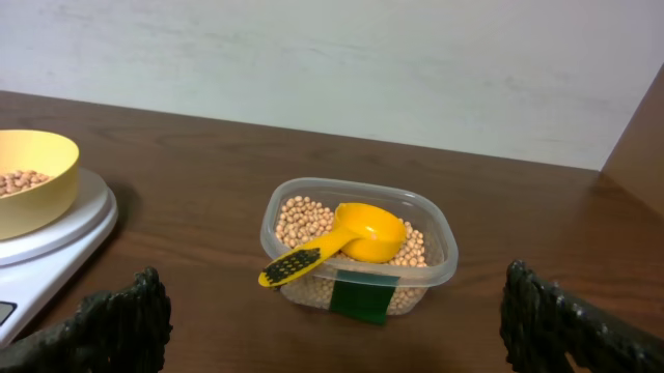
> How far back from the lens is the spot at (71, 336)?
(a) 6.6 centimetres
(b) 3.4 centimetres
a
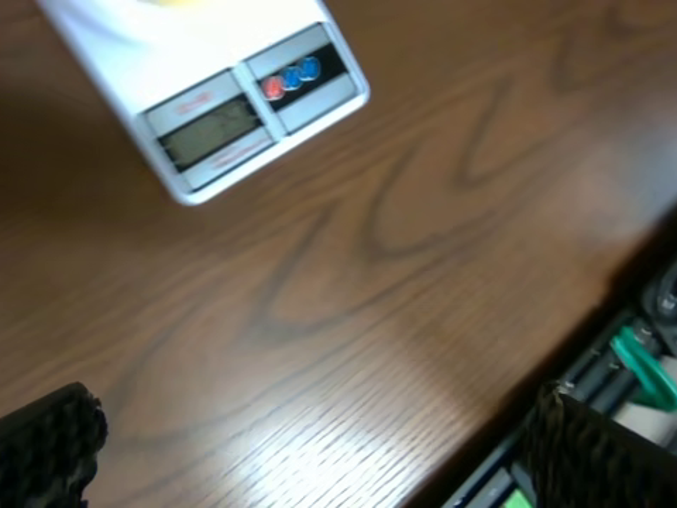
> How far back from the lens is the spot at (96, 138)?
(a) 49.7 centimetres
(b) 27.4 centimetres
b
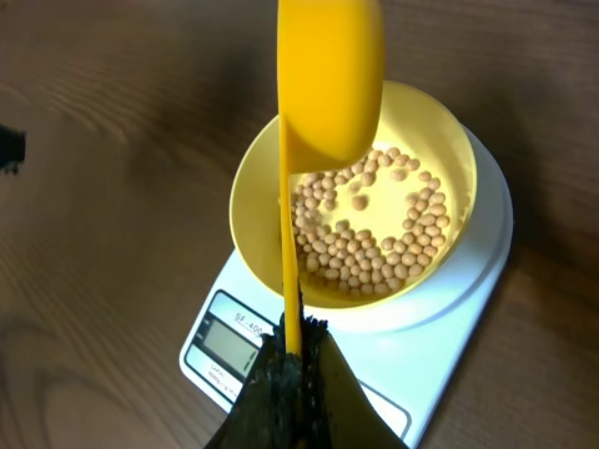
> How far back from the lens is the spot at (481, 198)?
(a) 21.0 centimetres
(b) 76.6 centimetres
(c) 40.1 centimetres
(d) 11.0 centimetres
a
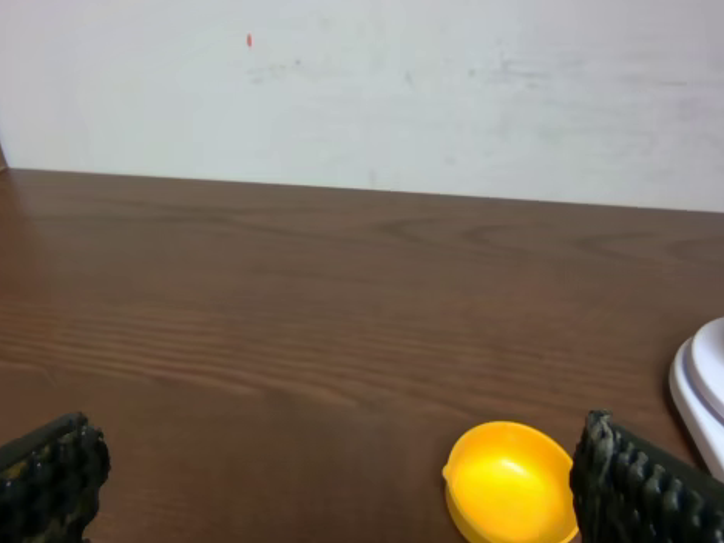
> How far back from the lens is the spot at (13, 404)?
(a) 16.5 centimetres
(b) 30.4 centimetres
b
